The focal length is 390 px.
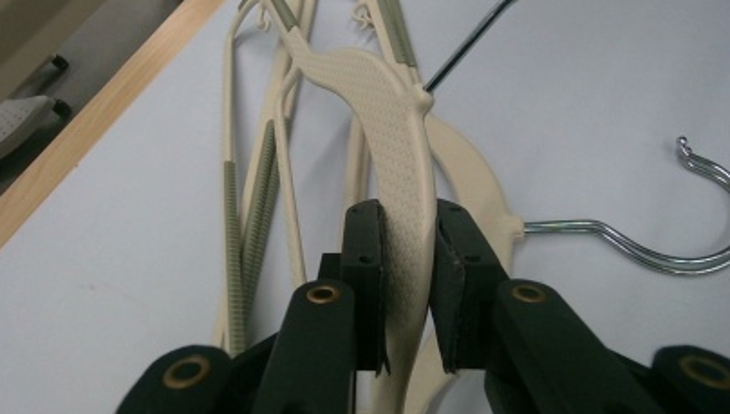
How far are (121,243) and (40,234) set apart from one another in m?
0.077

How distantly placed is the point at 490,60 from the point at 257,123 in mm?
137

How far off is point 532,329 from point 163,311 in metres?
0.191

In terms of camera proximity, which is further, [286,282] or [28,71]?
[28,71]

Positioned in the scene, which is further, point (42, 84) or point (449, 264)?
point (42, 84)

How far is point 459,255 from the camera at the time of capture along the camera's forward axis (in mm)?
77

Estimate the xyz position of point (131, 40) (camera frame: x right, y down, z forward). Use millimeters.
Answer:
(-968, -688, 1611)

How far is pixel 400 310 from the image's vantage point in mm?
90

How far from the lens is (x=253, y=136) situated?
0.235 meters

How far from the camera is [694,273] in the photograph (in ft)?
0.446

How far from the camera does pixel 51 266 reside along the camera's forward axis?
9.43 inches

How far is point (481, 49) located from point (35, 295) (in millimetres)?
296

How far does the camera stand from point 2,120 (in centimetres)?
138.6

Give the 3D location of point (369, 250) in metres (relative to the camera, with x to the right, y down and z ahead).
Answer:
(0.001, 0.009, 0.081)

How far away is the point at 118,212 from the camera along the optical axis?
0.242m

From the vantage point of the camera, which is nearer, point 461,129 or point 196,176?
point 461,129

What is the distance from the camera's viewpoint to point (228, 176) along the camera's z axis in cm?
22.0
